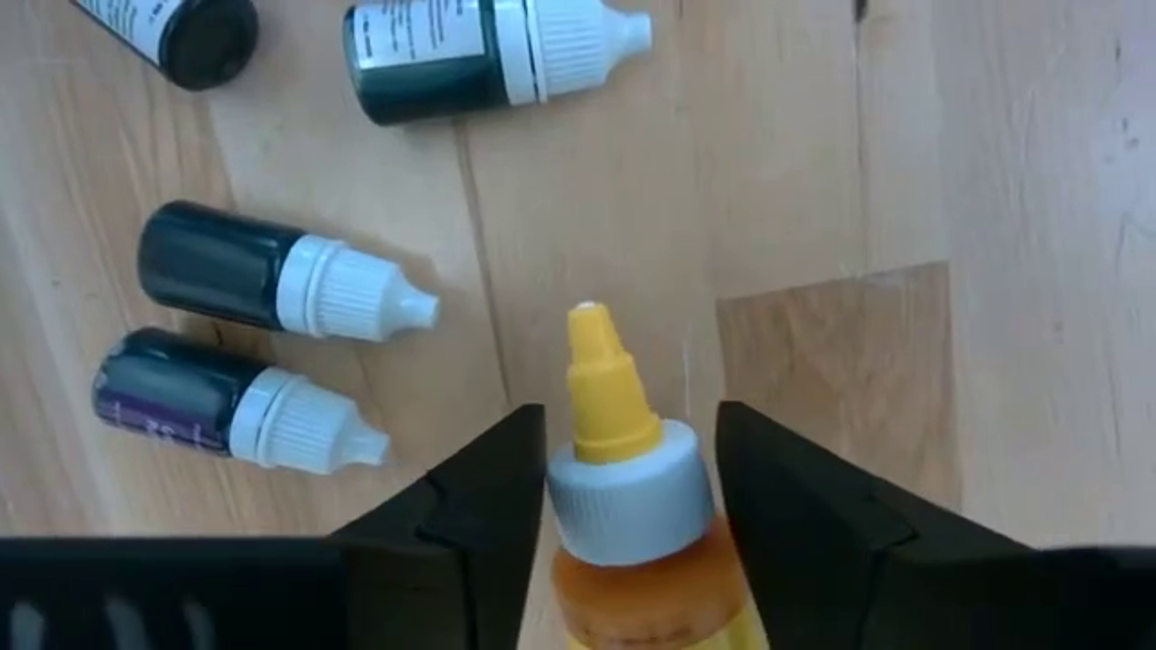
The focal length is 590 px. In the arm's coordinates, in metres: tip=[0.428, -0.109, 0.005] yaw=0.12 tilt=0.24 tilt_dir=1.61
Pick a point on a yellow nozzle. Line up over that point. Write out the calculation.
Yellow nozzle: pixel (611, 398)
Where the gripper would land: (635, 432)
Offset right in the picture ≈ -0.006 m
Offset up in the picture ≈ 0.010 m
Picture right, in the arm's axes = (cos(yaw), sin(yaw)) = (cos(0.12), sin(0.12)) = (0.993, 0.120)
Picture up, in the arm's axes = (-sin(yaw), cos(yaw)) = (-0.120, 0.993)
Move = offset right · picture right + offset up · picture up = -0.006 · (0.993, 0.120) + 0.010 · (-0.120, 0.993) = (-0.007, 0.009) m
New position = tip + move = (0.428, -0.109) + (-0.007, 0.009) = (0.421, -0.100) m
Distance to move = √((-0.007)² + 0.009²) = 0.011 m
Lined up already (within 0.02 m)? 0.011 < 0.02, so yes
